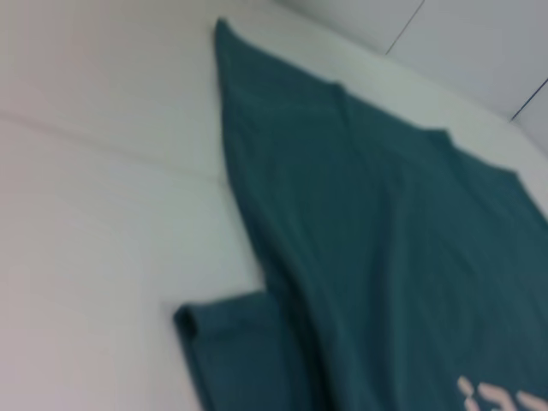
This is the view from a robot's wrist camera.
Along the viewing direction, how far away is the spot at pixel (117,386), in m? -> 0.233 m or so.
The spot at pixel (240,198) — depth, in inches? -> About 15.4 in.
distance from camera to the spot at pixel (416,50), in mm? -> Around 1006 mm.
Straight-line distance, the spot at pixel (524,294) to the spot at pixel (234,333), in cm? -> Around 35.4 cm.
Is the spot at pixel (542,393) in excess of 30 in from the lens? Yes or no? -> no
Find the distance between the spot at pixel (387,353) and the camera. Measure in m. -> Somewhere near 0.338 m.
